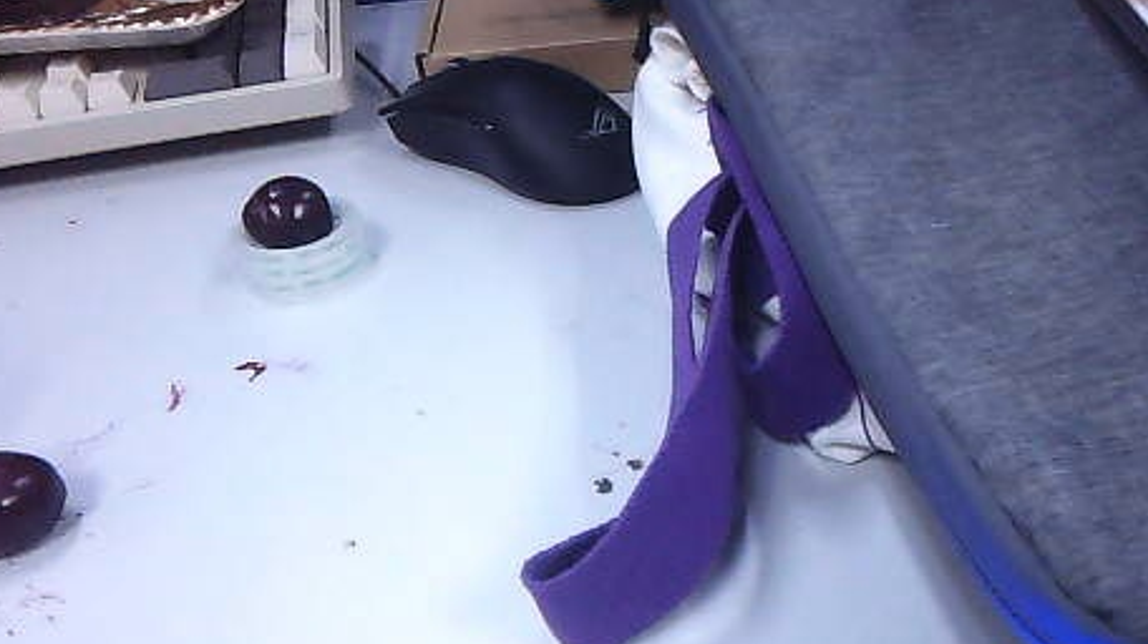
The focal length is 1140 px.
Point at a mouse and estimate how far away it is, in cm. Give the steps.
Location: (514, 129)
Edges: (496, 181), (543, 64)
Size in pixels = sqrt((543 - 496)^2 + (181 - 64)^2) = 126 px
Physical size: about 5.4 cm
Depth = focal length * physical size / size in pixels = 1140 * 5.4 / 126 = 48.9 cm
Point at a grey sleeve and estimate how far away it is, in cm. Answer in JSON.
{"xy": [1038, 205], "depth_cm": 29.7}
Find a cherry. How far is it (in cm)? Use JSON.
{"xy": [3, 501], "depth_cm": 30.7}
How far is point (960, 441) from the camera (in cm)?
23.6
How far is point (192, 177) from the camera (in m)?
0.50
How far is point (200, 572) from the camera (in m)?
0.31
